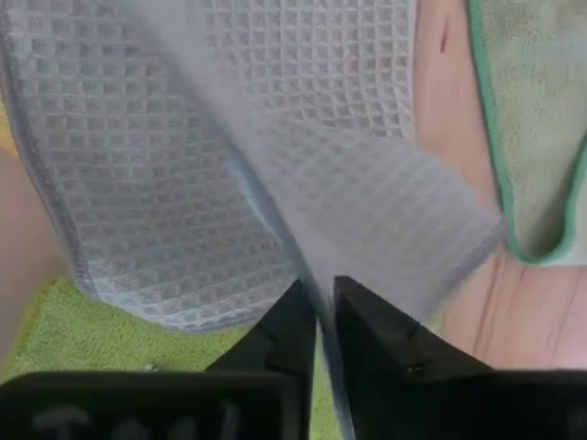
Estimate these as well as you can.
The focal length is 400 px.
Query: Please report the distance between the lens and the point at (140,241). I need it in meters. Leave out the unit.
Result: 0.151
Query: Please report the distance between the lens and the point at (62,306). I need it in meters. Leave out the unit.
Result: 0.166
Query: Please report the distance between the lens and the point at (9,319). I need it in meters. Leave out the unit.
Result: 0.178
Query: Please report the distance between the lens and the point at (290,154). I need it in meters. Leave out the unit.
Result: 0.167
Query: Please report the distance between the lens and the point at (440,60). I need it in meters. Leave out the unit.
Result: 0.201
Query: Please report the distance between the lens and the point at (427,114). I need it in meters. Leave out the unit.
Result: 0.206
